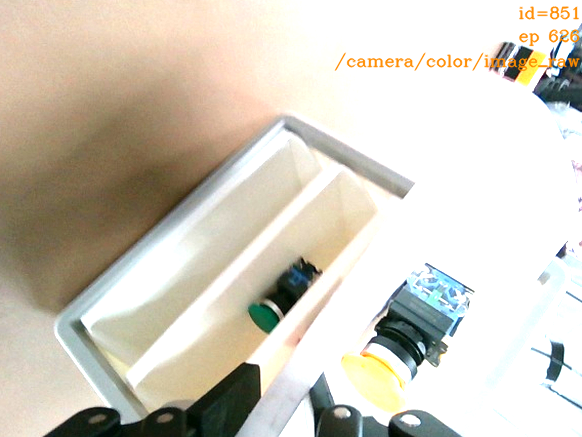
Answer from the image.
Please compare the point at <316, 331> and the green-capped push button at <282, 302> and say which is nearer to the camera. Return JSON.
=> {"answer": "point at <316, 331>"}
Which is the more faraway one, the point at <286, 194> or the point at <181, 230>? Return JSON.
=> {"answer": "point at <286, 194>"}
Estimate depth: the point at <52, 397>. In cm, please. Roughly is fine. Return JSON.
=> {"answer_cm": 38}
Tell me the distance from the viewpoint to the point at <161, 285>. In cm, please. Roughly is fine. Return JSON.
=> {"answer_cm": 37}
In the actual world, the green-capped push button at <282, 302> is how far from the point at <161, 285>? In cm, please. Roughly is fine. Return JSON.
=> {"answer_cm": 11}
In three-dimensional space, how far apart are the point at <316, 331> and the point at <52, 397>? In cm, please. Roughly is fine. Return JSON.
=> {"answer_cm": 36}
